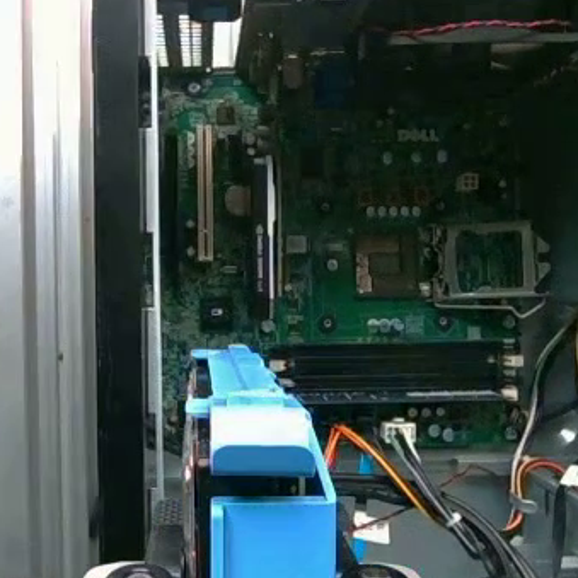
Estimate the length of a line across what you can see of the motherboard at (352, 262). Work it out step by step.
True size ≈ 20.7 cm
Opposite edges: (350, 97), (354, 419)
Size in pixels = √((354 − 350)² + (419 − 97)²) = 322 px
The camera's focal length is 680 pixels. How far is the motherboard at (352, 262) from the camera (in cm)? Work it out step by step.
Depth = focal length × true size / size in pixels = 680 × 20.7 / 322 = 43.7 cm
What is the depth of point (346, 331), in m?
0.441
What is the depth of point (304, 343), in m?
0.434
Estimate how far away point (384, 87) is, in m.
0.396
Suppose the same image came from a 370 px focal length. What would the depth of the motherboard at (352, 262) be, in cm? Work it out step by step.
Depth = focal length × true size / size in pixels = 370 × 20.7 / 322 = 23.8 cm
